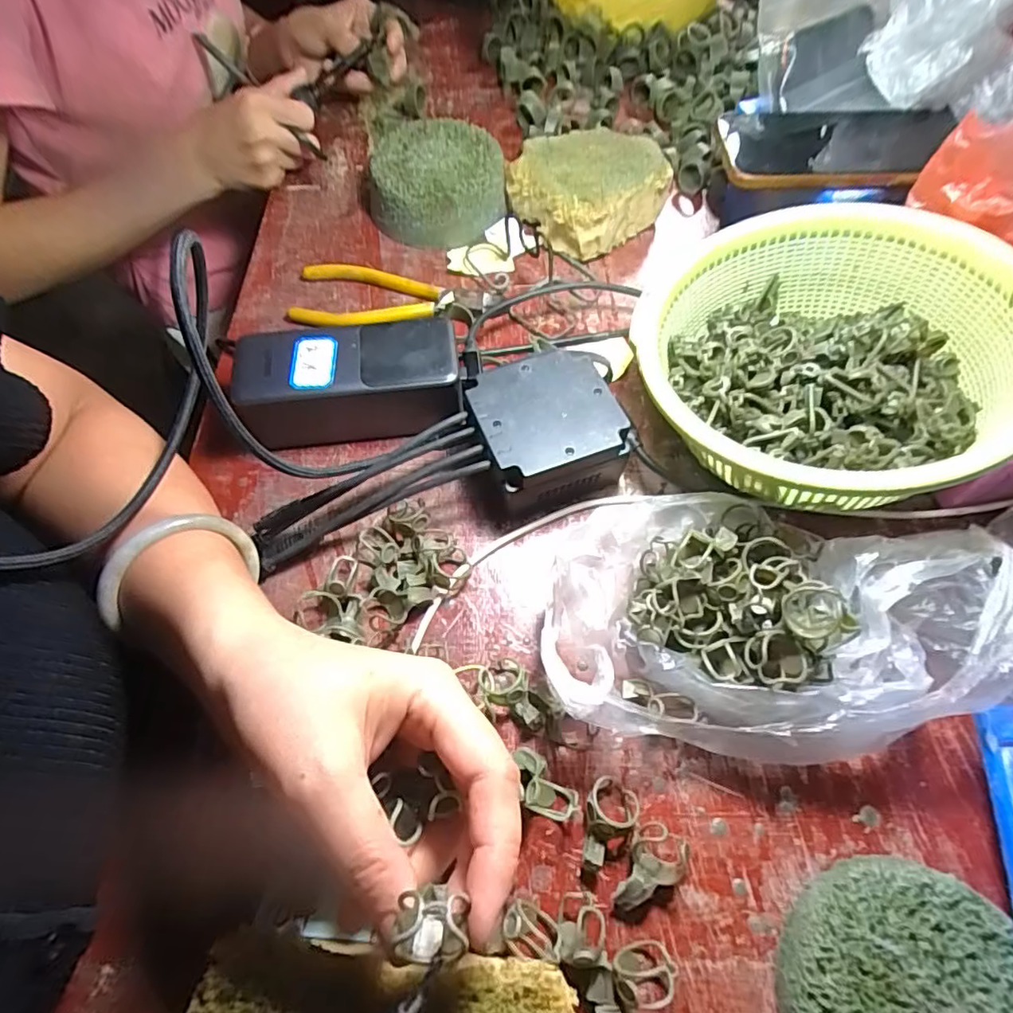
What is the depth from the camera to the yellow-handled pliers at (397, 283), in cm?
41.0
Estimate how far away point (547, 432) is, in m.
0.310
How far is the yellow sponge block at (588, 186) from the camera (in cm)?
45.3
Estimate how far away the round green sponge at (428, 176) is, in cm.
45.4
